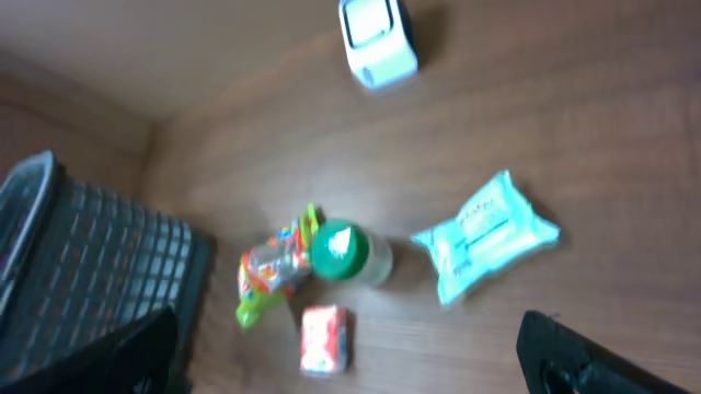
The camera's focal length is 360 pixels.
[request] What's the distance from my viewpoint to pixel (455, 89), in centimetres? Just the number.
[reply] 46.7
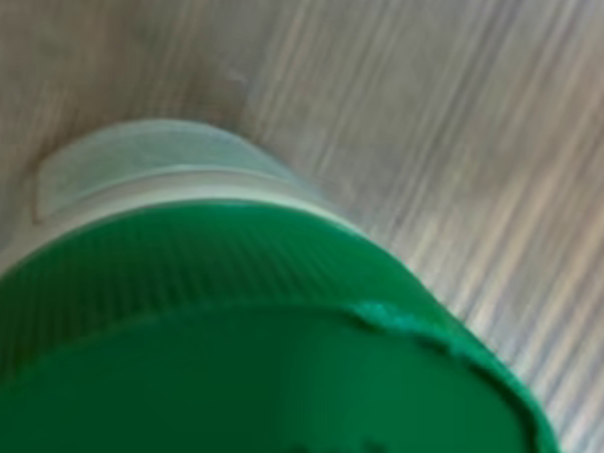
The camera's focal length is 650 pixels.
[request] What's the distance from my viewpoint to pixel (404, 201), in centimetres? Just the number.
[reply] 14.8
